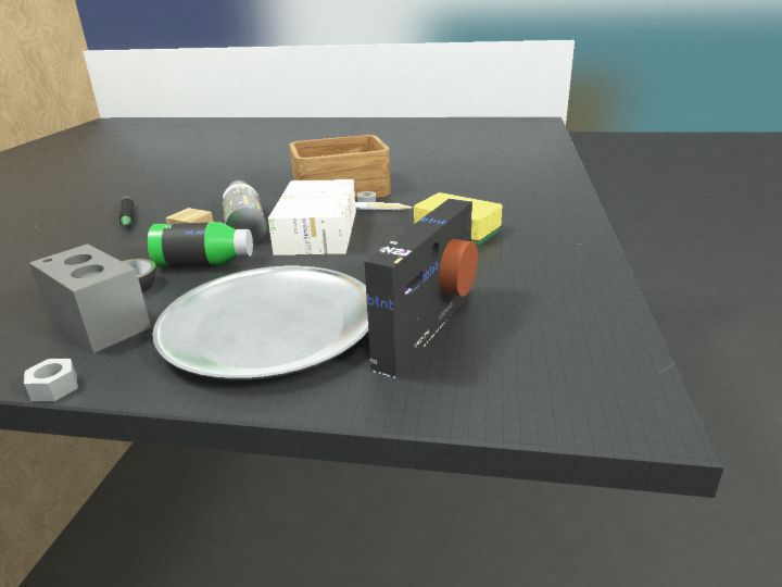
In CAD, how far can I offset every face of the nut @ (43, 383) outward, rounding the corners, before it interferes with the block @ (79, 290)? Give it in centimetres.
3.3 cm
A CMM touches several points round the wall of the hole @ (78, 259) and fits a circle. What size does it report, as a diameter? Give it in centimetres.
2.3 cm
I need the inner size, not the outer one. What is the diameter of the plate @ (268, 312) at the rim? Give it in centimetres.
18.8 cm
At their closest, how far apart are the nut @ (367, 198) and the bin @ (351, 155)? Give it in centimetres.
0.9 cm
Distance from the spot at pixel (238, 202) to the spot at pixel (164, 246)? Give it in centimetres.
11.1 cm
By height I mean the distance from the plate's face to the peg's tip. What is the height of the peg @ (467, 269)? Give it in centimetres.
1.6 cm
